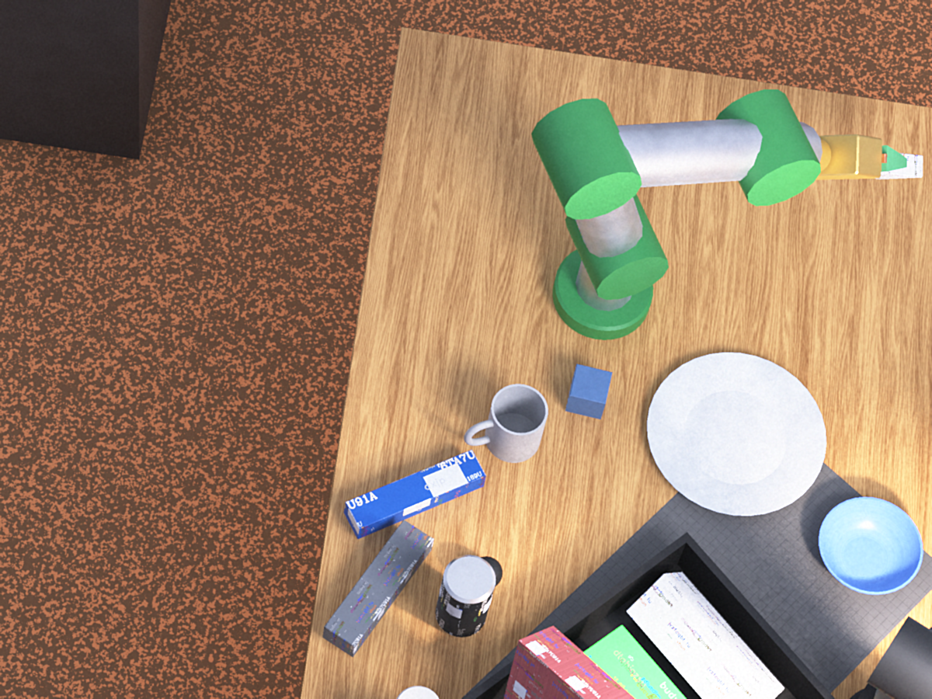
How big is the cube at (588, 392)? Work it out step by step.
Actual size ≈ 6.5 cm
Edges: (583, 415), (594, 368)
Size in pixels = √((594 − 583)² + (415 − 368)²) = 48 px
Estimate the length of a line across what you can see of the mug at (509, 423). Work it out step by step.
Actual size ≈ 10.1 cm
Edges: (494, 455), (527, 386)
Size in pixels = √((527 − 494)² + (455 − 386)²) = 76 px
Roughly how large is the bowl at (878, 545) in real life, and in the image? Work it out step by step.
Actual size ≈ 13.4 cm
Edges: (819, 545), (922, 545)
Size in pixels = 922 − 819 = 103 px
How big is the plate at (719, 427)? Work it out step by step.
Actual size ≈ 24.1 cm
Edges: (651, 402), (821, 465)
Size in pixels = √((821 − 651)² + (465 − 402)²) = 181 px
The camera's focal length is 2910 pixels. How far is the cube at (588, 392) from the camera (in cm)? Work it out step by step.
Depth = focal length × actual size / size in pixels = 2910 × 6.5 / 48 = 394.1 cm
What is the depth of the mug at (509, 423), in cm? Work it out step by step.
Depth = focal length × actual size / size in pixels = 2910 × 10.1 / 76 = 386.7 cm
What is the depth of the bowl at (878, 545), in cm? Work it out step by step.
Depth = focal length × actual size / size in pixels = 2910 × 13.4 / 103 = 378.6 cm
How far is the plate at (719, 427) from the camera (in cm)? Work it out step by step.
Depth = focal length × actual size / size in pixels = 2910 × 24.1 / 181 = 387.5 cm
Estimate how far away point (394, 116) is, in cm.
408.2
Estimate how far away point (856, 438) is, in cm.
391.9
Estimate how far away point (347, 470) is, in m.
3.824
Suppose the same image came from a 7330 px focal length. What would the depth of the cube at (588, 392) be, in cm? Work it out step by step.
Depth = focal length × actual size / size in pixels = 7330 × 6.5 / 48 = 992.6 cm
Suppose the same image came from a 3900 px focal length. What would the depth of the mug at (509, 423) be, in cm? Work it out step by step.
Depth = focal length × actual size / size in pixels = 3900 × 10.1 / 76 = 518.3 cm
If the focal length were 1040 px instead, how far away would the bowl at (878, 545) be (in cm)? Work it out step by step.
Depth = focal length × actual size / size in pixels = 1040 × 13.4 / 103 = 135.3 cm
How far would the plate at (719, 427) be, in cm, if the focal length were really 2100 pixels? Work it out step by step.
Depth = focal length × actual size / size in pixels = 2100 × 24.1 / 181 = 279.6 cm
